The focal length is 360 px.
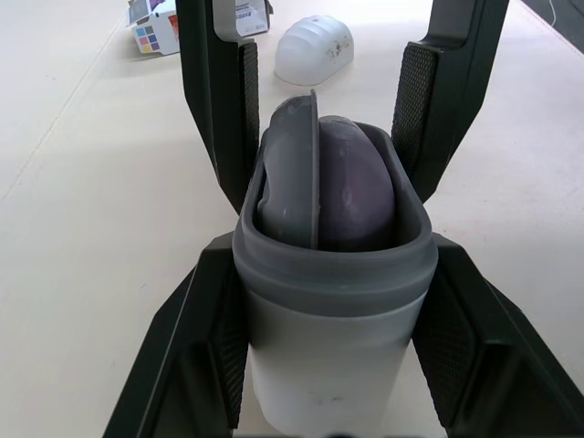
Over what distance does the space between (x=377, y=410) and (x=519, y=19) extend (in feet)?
1.051

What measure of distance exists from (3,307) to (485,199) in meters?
0.238

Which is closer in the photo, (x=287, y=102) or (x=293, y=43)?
(x=287, y=102)

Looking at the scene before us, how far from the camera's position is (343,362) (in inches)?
2.89

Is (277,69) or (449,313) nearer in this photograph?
(449,313)

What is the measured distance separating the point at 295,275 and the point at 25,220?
0.687 feet

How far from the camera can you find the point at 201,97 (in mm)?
79

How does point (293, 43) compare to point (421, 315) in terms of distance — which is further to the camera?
point (293, 43)

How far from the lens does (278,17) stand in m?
0.327

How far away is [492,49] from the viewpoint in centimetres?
7.3

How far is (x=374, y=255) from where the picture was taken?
60mm

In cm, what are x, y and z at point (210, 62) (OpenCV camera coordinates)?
(-1.7, -3.2, 7.4)

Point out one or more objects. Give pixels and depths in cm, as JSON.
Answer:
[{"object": "case", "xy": [333, 273], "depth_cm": 6.1}, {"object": "white ribbed lid", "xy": [314, 51], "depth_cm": 24.9}, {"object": "pack", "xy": [152, 26], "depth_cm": 29.0}]

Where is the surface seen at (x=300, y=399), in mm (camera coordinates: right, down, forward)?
(2, 44, 86)

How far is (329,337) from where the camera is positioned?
68 mm

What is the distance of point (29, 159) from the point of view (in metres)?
0.239

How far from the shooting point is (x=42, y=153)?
0.241 metres
